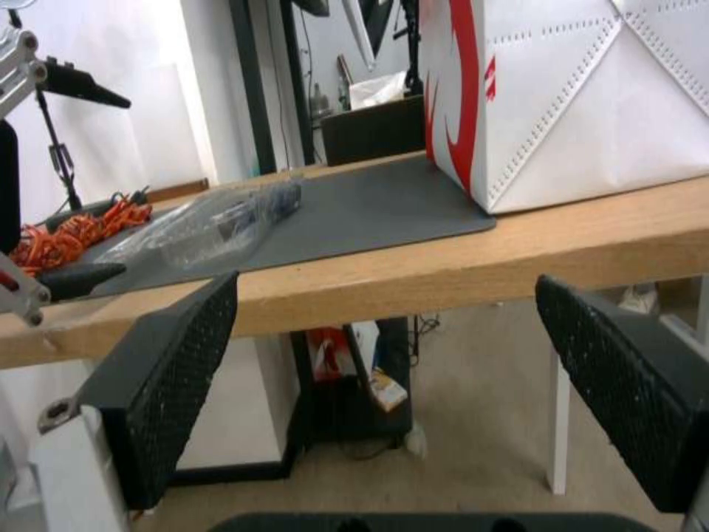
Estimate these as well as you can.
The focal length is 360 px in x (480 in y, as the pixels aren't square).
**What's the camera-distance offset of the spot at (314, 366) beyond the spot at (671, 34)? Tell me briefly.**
1.168 meters, approximately.

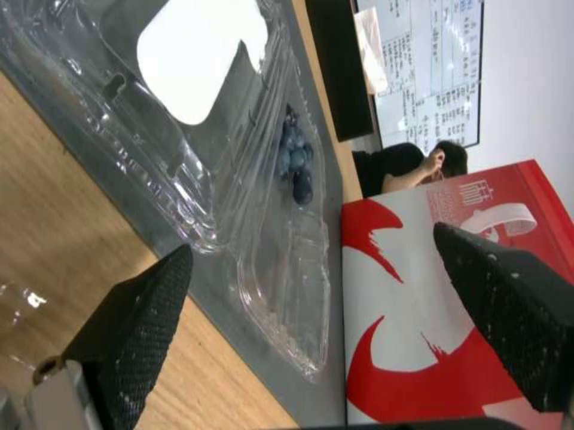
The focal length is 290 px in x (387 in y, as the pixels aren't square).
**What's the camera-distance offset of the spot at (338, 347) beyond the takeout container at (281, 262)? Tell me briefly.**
0.124 meters, approximately.

